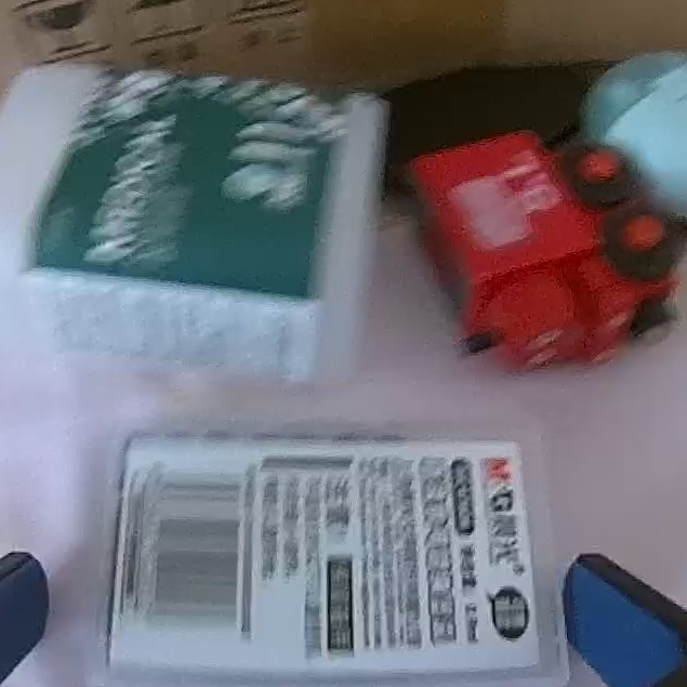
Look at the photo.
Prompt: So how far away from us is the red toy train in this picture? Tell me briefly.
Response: 157 millimetres.

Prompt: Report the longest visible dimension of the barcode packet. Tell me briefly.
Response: It comes to about 80 millimetres.

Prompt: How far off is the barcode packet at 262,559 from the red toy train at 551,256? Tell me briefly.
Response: Approximately 82 millimetres.

